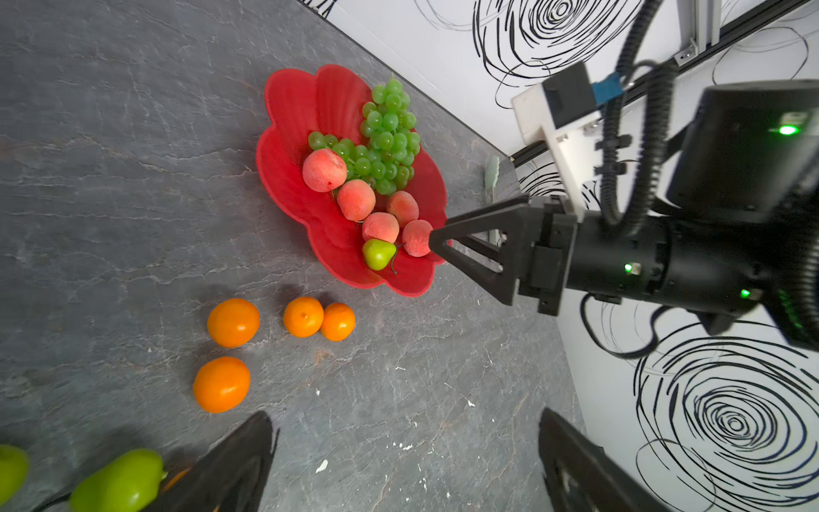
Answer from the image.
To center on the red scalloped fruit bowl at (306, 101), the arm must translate left.
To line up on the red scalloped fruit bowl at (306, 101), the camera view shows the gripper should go up.
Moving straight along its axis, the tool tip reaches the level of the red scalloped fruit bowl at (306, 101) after 27.6 cm.
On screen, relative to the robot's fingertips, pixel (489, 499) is lower.
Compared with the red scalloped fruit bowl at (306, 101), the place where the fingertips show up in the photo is lower.
